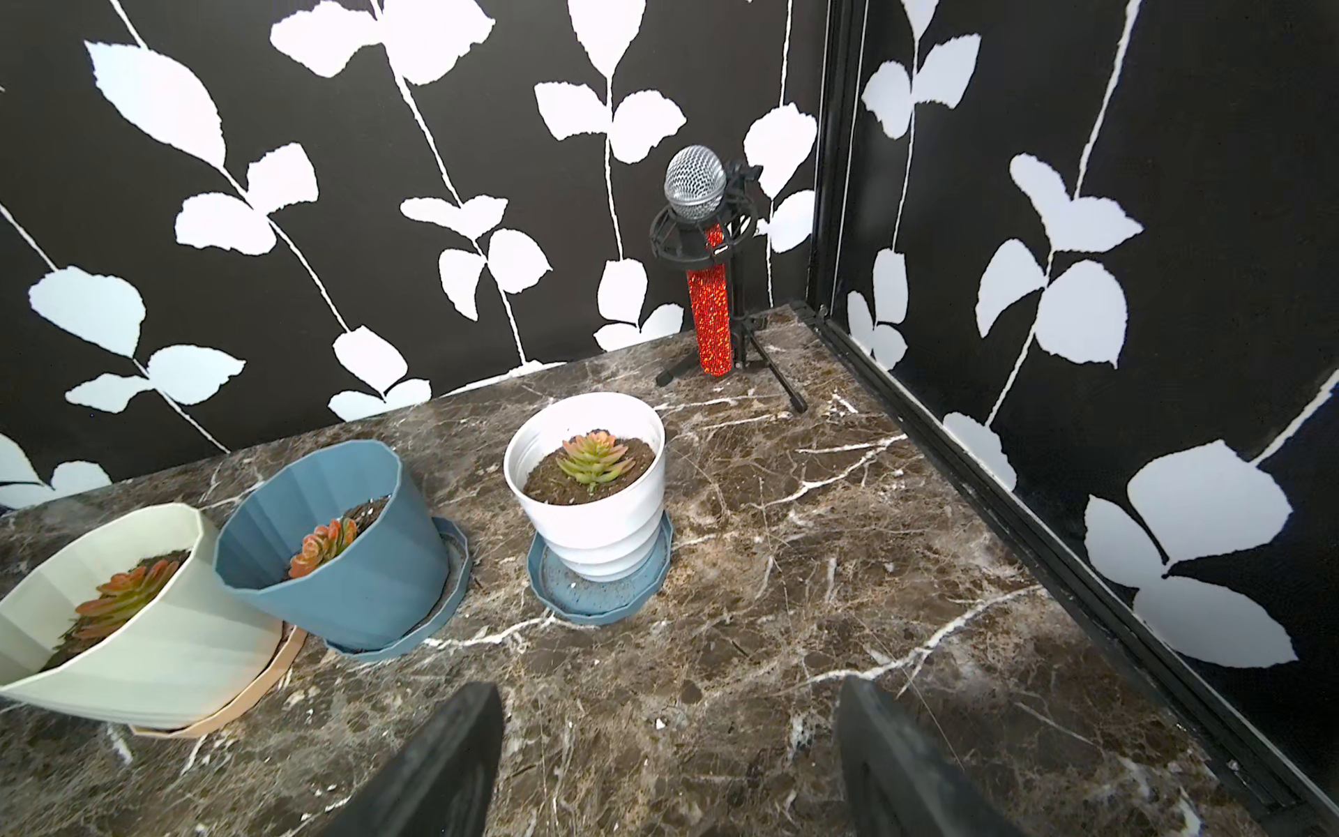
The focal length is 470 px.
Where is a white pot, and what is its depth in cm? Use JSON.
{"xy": [602, 536], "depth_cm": 35.6}
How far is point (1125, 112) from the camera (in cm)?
32.0
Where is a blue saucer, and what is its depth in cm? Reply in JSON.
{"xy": [588, 602], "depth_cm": 41.2}
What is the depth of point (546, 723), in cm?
35.2
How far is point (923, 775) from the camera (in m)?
0.07
